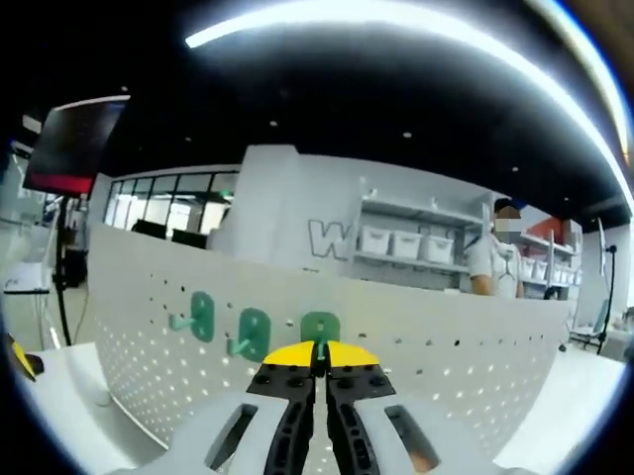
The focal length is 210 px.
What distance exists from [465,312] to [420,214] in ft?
7.686

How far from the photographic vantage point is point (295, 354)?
0.297 feet

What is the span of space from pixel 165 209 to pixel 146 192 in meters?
0.989

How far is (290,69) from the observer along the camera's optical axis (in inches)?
59.63

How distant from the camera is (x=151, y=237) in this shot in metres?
0.164

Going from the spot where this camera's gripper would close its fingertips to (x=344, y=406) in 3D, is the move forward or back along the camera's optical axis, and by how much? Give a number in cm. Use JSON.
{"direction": "back", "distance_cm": 7.4}

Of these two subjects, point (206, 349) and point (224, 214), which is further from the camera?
point (224, 214)

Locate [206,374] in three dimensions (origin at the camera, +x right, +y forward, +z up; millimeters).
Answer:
(-105, 145, -120)

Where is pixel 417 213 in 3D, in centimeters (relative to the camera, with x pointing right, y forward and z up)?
(109.5, 217.9, 35.5)

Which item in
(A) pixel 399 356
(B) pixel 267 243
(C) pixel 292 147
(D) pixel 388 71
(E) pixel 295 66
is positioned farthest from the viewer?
(C) pixel 292 147

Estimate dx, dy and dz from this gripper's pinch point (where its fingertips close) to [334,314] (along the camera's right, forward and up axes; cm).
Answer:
(-0.2, 0.9, 0.8)

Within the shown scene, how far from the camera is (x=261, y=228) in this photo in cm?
259.7

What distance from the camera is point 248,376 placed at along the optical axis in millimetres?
141

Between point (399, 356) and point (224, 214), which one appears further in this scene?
point (224, 214)

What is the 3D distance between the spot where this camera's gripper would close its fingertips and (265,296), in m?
0.056

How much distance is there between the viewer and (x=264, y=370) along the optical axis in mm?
72

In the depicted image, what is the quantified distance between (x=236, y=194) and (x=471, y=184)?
351.4 centimetres

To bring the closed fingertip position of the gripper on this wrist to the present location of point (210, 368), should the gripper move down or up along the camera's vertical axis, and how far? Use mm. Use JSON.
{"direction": "down", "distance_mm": 56}

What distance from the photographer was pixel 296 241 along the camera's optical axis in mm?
2676

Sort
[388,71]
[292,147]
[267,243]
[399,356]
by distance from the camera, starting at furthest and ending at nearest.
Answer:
1. [292,147]
2. [267,243]
3. [388,71]
4. [399,356]

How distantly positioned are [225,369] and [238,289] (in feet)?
0.251

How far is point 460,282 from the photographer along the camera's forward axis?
7.206 feet

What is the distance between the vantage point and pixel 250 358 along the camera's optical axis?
0.141 m

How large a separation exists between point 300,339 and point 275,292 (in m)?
0.039

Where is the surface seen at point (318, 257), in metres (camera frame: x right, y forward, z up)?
(-0.026, 2.632, -0.165)

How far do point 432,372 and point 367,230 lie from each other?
193.5cm

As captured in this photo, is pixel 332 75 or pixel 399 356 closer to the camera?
pixel 399 356
